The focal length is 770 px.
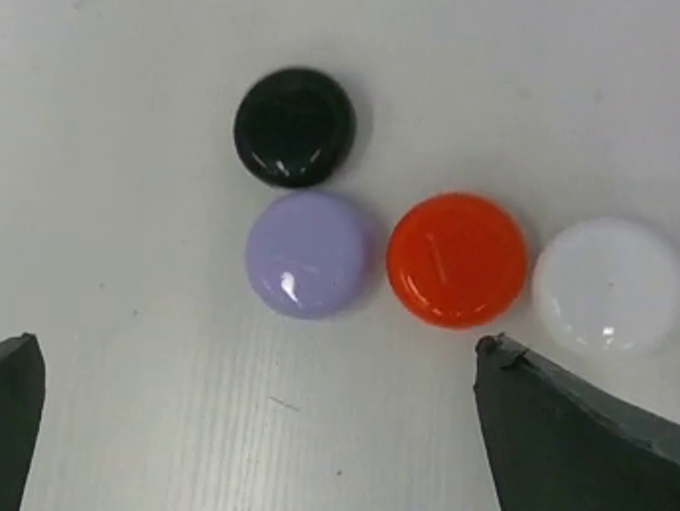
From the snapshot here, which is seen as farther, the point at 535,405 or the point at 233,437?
the point at 233,437

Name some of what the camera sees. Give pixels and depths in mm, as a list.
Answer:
- black disc (292,125): 300 mm
- lilac disc (308,257): 298 mm

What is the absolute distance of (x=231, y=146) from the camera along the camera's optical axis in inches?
12.72

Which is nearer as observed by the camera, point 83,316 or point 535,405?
point 535,405

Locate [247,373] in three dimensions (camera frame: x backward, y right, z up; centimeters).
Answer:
(-30.4, -3.7, -4.7)

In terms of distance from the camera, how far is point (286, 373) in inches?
11.83

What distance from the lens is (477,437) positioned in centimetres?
28.0

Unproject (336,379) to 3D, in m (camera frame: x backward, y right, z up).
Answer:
(-0.296, -0.002, -0.048)

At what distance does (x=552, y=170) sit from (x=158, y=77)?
0.565ft

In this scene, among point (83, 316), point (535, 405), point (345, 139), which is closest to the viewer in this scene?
point (535, 405)

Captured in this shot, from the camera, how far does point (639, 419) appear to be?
0.347 ft

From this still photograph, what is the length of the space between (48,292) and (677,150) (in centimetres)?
25.8

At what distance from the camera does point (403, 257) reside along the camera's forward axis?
0.28m

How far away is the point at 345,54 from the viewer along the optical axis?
31.9cm

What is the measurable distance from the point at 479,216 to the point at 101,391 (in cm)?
17.1

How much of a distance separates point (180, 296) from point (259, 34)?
0.384 feet

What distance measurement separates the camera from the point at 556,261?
10.53 inches

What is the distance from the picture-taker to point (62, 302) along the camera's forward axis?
0.33 metres
